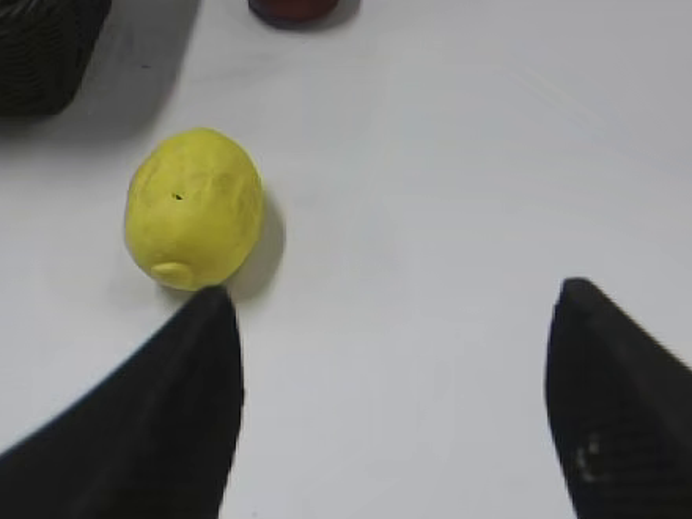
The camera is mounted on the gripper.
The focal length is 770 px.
[INFO] point x=356, y=466 camera distance: 30 centimeters
[INFO] less depth (point x=541, y=353 vs point x=261, y=25): point x=541, y=353
[INFO] less depth (point x=228, y=73 vs point x=436, y=230): point x=436, y=230
[INFO] viewer distance to point x=326, y=228: 35 centimeters
[INFO] depth reading for point x=672, y=326: 32 centimeters
[INFO] estimated 3D distance, point x=228, y=73 to point x=261, y=25: 4 centimeters
